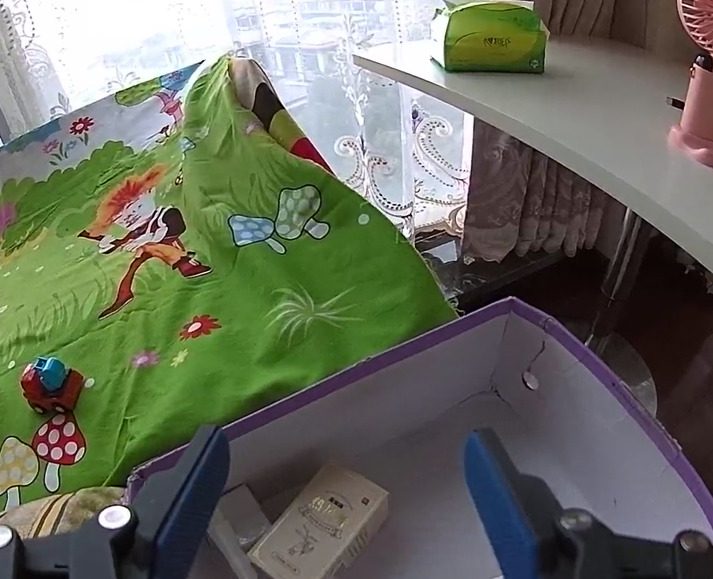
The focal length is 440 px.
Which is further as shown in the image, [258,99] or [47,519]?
[258,99]

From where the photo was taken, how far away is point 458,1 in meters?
0.445

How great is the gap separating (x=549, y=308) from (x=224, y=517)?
1.036 m

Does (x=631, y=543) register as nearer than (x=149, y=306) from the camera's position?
Yes

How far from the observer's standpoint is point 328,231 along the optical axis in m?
0.374

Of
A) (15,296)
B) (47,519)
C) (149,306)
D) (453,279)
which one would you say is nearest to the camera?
(47,519)

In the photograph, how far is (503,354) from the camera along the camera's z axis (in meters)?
0.345

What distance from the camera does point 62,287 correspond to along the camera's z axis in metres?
0.409

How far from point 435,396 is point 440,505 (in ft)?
0.295

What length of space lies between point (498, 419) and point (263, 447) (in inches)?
8.08

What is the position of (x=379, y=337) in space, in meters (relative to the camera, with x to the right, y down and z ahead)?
(0.017, 0.034, 0.307)

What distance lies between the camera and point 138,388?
29.1 centimetres

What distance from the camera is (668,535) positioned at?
203 mm

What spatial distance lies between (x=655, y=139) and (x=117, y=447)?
20.42 inches

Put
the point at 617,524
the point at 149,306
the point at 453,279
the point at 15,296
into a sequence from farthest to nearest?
the point at 453,279 > the point at 15,296 > the point at 149,306 > the point at 617,524

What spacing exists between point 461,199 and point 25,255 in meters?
0.928

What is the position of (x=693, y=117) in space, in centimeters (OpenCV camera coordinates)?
(30.8, -16.3, 28.7)

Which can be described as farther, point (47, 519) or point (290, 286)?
point (290, 286)

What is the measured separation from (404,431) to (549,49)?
2.054ft

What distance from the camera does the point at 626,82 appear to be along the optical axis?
18.18 inches

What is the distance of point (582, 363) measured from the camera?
0.885 feet

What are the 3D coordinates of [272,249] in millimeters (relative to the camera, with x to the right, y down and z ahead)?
(-71, -35, 368)

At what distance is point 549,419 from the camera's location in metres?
0.320
